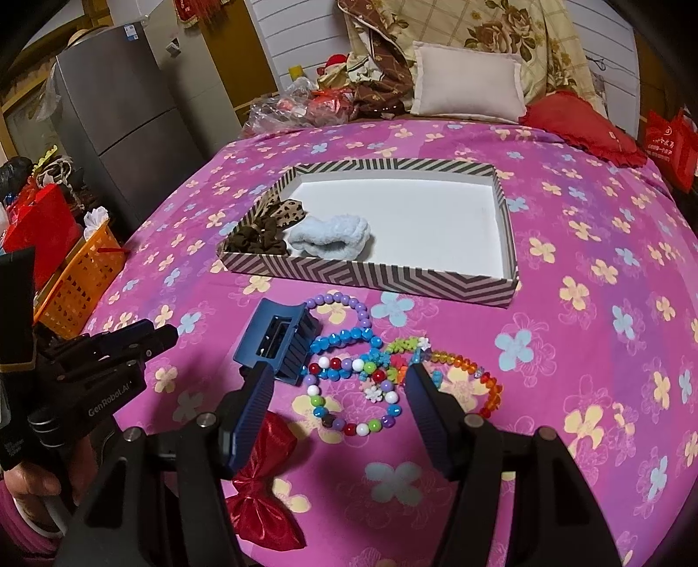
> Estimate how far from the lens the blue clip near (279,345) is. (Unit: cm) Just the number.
21.1
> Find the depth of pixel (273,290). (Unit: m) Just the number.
0.294
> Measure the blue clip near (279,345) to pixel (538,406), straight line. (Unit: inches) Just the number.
8.4
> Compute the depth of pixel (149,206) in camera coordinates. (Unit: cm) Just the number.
105.8
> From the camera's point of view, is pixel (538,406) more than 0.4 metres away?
No
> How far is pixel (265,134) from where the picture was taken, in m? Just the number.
0.798
